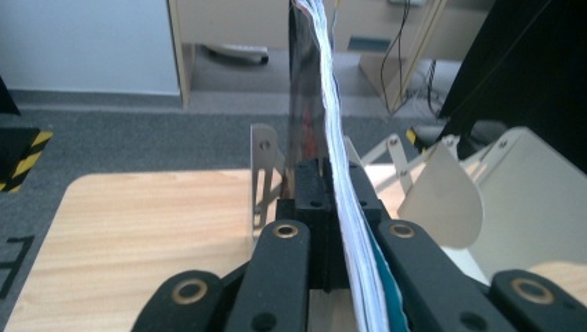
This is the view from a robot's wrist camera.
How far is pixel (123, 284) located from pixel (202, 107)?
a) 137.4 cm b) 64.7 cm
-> a)
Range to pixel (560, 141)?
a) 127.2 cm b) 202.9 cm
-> a)
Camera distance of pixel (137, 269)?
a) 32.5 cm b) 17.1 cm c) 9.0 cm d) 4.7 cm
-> a)
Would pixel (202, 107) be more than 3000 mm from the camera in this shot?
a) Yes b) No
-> b)
